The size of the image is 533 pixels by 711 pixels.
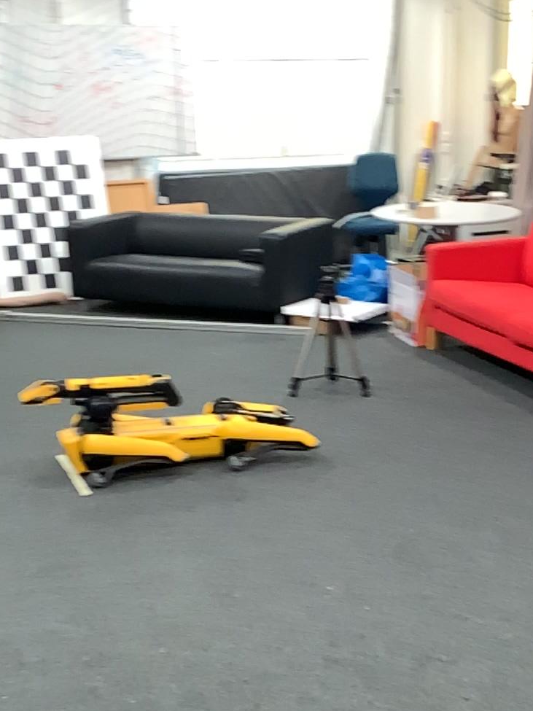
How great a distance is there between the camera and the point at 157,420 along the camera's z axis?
498cm

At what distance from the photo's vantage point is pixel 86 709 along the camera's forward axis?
3082 mm

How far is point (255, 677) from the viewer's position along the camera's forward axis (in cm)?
323

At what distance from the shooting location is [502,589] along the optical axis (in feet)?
12.3

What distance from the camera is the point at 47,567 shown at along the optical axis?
3.99 meters

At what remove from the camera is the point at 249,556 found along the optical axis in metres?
4.05

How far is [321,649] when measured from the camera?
338 cm

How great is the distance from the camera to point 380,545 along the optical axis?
4.11 meters
